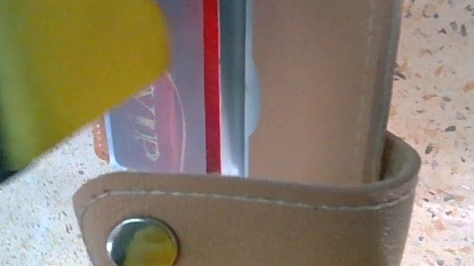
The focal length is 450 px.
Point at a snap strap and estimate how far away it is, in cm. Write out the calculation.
Location: (258, 236)
Opposite edges: (92, 262), (409, 219)
Size in the image = √((409 - 92)² + (262 - 219)²) = 320 px
True size ≈ 4.4 cm
Distance from the camera = focal length × true size / size in the image = 450 × 4.4 / 320 = 6.2 cm
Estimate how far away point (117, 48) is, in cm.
8.1
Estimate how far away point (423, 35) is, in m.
0.113
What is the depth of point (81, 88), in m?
0.074
